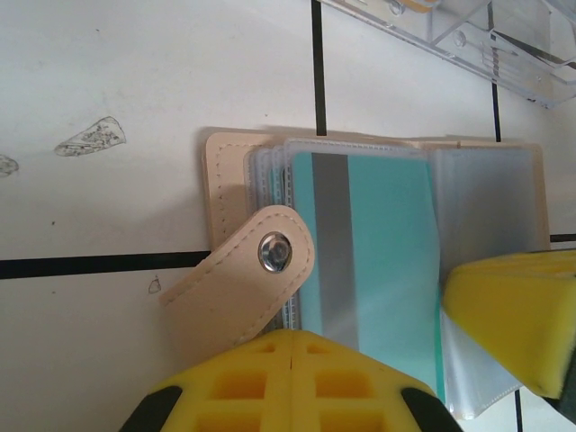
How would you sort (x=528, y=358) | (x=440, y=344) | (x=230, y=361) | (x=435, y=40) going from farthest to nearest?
(x=435, y=40) → (x=440, y=344) → (x=528, y=358) → (x=230, y=361)

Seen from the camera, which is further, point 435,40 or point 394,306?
point 435,40

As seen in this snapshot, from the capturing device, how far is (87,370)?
0.260 ft

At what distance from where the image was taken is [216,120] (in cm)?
9.8

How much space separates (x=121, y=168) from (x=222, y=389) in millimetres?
55

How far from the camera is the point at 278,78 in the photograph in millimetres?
108

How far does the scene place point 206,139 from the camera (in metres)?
0.096

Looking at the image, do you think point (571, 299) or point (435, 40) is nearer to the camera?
point (571, 299)

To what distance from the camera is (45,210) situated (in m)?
0.077

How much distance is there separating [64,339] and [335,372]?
59 mm

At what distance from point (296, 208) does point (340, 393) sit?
1.83 inches

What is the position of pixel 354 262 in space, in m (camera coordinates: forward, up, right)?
(0.104, -0.013, 0.020)

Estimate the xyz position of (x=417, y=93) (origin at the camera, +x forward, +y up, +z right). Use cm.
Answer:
(13.9, 4.9, 5.1)

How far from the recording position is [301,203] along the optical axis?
0.320 ft

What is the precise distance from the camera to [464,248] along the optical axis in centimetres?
13.4

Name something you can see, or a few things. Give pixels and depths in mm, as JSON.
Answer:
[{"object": "holder", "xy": [490, 202], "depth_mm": 144}, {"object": "teal card", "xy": [378, 244], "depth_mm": 110}]

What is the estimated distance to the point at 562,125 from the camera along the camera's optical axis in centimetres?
19.4

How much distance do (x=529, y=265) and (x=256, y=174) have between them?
87 millimetres
